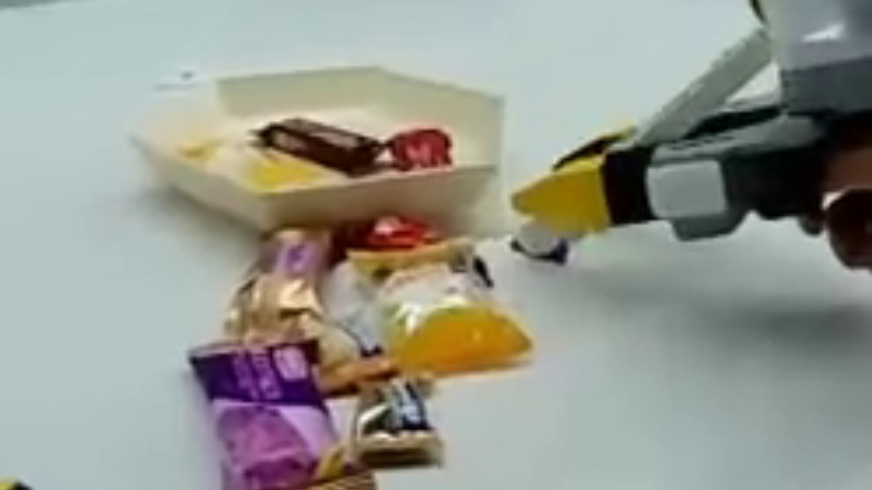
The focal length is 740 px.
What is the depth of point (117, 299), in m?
0.287
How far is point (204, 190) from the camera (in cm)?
34.9
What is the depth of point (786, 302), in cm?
30.2
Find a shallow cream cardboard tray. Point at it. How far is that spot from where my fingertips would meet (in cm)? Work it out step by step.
Where the fingertips would meet: at (438, 452), depth: about 12.4 cm
Shallow cream cardboard tray: at (372, 99), depth: about 50.7 cm
Forward = object depth - fingertip depth = 50.7 - 12.4 = 38.3 cm
Right of the fingertips: about -5.3 cm
Down from the fingertips: about -9.6 cm
Distance = sqrt(forward^2 + right^2 + down^2) = sqrt(38.3^2 + (-5.3)^2 + (-9.6)^2) = 39.8 cm
